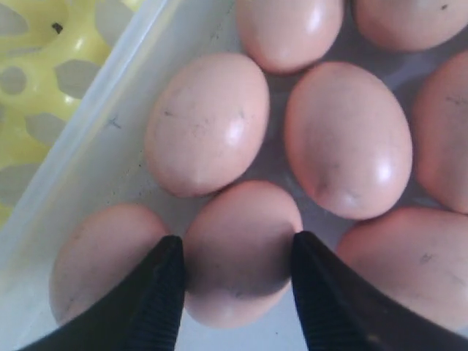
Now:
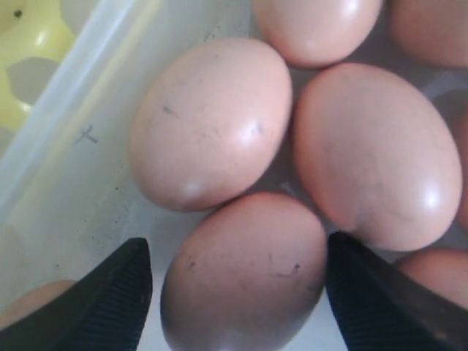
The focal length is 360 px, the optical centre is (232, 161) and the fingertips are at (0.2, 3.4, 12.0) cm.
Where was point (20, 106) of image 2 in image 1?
[63, 97]
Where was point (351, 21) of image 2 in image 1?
[316, 34]
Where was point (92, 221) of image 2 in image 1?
[120, 193]
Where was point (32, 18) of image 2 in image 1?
[71, 29]
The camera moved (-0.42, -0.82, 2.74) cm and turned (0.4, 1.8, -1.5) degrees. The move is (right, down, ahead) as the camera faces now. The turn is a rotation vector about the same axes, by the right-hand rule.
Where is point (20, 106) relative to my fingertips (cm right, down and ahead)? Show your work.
Match in image 1: (63, 97)
Lens distortion: small
Corrected for the turn = (63, 97) rotated by (-0.4, -1.8, 1.5) degrees = (51, 94)
Disparity in x = 51 - 20 = 31 px
Pixels from centre = 51 - 232 = -181 px
Depth = (focal length * move right - pixels from centre * move ahead) / disparity = (360 * (-0.42) - (-181) * 2.74) / 31 = (-151.2 - (-495.94)) / 31 = 344.74 / 31 = 11.1 cm
Right of the camera = (x - centre x) * depth / focal length = (20 - 232) * 11.1 / 360 = -6.5 cm
Down from the camera = (y - centre y) * depth / focal length = (106 - 161) * 11.1 / 360 = -1.7 cm
From the fingertips = (right, down, depth) - fingertips = (-6.5, -1.7, 11.1) - (0.2, 3.4, 12.0) = (-6.7, -5.1, -0.9) cm
Between the fingers? no
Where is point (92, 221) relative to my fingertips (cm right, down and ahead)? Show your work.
Match in image 1: (120, 193)
Lens distortion: small
Corrected for the turn = (120, 193) rotated by (-0.4, -1.8, 1.5) degrees = (107, 193)
Disparity in y = 193 - 221 = -28 px
Pixels from centre = 193 - 161 = 32 px
Depth = (focal length * move down - pixels from centre * move ahead) / disparity = (360 * (-0.82) - 32 * 2.74) / (-28) = (-295.2 - 87.68) / (-28) = -382.88 / (-28) = 13.7 cm
Right of the camera = (x - centre x) * depth / focal length = (92 - 232) * 13.7 / 360 = -5.3 cm
Down from the camera = (y - centre y) * depth / focal length = (221 - 161) * 13.7 / 360 = 2.3 cm
From the fingertips = (right, down, depth) - fingertips = (-5.3, 2.3, 13.7) - (0.2, 3.4, 12.0) = (-5.5, -1.1, 1.7) cm
Between the fingers? no
